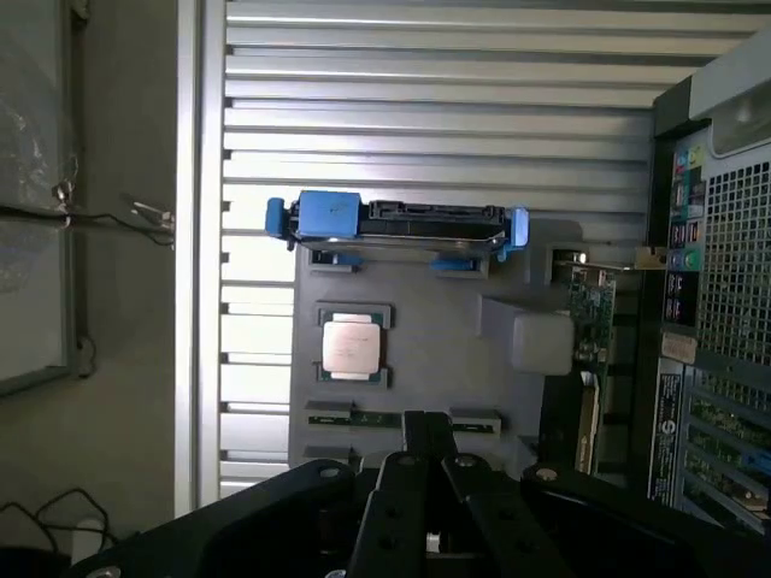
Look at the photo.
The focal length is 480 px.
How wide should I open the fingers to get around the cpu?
1.7 inches.
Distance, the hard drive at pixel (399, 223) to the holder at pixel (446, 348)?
6.8 inches.
